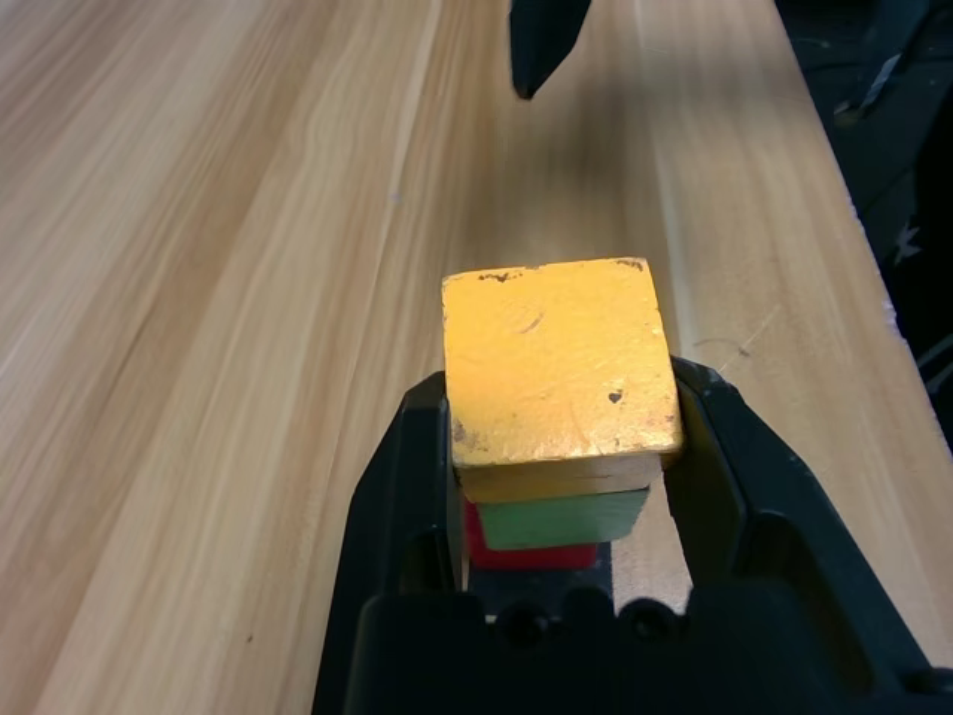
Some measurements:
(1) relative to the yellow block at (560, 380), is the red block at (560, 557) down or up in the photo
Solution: down
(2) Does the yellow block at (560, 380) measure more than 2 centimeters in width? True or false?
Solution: true
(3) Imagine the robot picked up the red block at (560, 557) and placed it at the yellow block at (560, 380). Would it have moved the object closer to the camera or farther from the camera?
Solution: closer
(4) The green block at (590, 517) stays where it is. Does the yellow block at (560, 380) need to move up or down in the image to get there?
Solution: down
